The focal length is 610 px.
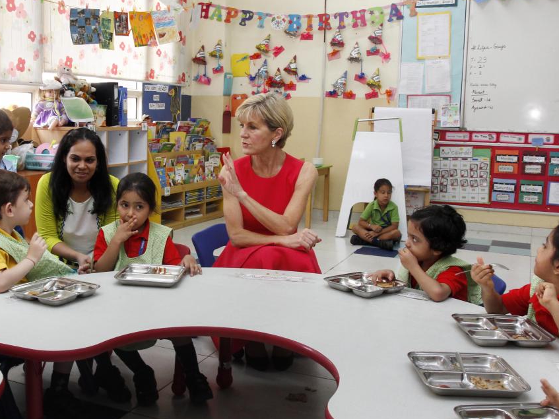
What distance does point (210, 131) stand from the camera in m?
6.68

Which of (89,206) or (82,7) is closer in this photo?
(89,206)

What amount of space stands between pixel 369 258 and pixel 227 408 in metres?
2.72

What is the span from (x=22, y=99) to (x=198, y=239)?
2839 mm

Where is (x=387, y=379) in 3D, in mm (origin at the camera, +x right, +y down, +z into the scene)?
(209, 333, 1203)

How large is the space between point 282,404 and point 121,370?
2.27ft

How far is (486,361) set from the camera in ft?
4.30

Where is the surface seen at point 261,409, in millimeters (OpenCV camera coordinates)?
(-65, 721, 2191)

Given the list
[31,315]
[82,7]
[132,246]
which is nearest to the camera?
[31,315]

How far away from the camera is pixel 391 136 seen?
5569 millimetres

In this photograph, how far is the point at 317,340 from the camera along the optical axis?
1389 mm

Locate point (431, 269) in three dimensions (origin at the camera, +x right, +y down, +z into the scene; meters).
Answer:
(0.48, 0.19, 1.97)

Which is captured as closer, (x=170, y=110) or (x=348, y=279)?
(x=348, y=279)

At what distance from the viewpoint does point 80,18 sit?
4.55 metres

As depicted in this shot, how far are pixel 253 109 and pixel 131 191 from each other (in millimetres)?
653

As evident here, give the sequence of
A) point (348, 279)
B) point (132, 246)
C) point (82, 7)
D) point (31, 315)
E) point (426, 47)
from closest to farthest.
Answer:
point (31, 315) < point (348, 279) < point (132, 246) < point (82, 7) < point (426, 47)

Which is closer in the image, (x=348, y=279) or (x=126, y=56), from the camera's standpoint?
(x=348, y=279)

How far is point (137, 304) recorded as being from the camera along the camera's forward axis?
5.29 ft

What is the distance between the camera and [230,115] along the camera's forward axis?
6676 mm

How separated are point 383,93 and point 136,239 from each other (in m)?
4.31

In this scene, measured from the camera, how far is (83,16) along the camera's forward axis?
15.0ft

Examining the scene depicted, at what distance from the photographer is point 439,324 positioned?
155 cm

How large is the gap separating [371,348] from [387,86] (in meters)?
4.98
